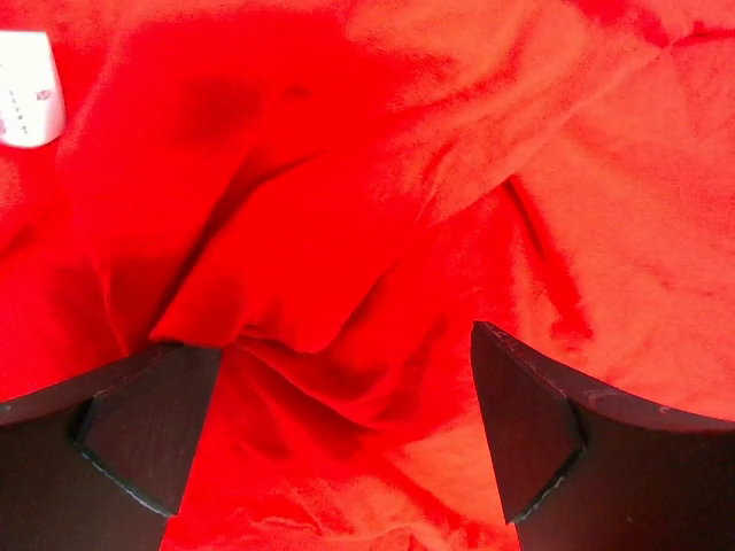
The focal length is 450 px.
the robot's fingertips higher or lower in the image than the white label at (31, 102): Lower
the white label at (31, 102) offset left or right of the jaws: Left 2.8 inches
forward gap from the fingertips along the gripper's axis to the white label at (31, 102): 0.6 inches
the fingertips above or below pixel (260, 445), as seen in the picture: Above
